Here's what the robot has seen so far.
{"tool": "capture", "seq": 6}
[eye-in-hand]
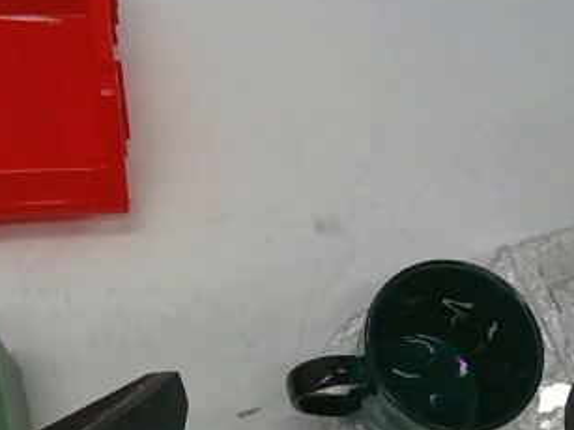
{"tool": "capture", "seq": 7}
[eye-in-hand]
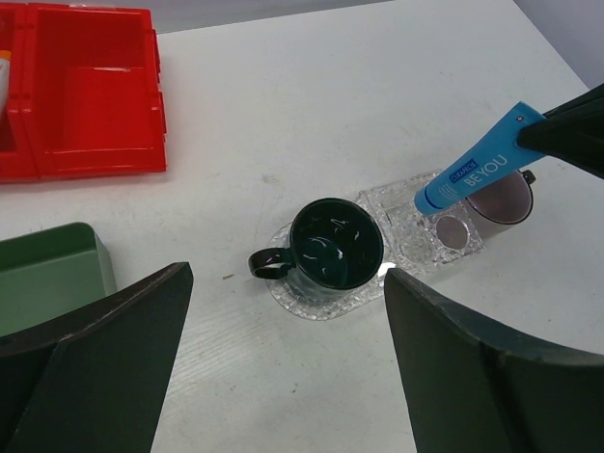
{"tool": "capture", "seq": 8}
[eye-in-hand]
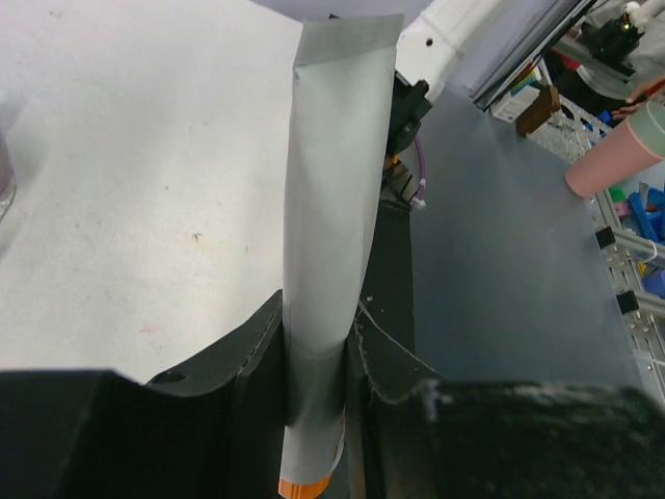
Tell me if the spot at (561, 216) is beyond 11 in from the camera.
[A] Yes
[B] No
A
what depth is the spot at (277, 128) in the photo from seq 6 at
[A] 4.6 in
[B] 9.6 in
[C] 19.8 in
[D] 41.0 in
C
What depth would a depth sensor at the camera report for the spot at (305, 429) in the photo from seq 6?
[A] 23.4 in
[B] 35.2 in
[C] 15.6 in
C
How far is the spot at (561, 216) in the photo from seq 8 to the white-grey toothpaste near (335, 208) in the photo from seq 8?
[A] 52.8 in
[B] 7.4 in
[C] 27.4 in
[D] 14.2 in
C
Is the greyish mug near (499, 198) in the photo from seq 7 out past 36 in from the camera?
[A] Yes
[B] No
B
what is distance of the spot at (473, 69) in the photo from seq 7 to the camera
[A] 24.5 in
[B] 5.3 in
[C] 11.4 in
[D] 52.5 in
A
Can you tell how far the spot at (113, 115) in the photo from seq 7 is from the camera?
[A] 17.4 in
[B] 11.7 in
A
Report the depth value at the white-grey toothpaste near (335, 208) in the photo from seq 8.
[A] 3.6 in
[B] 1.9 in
A
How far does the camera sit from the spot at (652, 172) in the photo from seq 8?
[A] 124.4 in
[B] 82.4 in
B
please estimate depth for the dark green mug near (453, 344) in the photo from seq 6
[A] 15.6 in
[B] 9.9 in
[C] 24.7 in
A
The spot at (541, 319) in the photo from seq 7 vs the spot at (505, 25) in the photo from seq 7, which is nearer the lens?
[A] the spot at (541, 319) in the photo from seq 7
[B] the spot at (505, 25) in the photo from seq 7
A
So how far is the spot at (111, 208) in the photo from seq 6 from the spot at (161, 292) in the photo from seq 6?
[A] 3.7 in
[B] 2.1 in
B
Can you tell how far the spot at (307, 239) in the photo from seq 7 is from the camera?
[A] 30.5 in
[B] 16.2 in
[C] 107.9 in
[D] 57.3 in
B
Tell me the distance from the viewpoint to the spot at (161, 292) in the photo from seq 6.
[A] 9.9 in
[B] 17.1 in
B
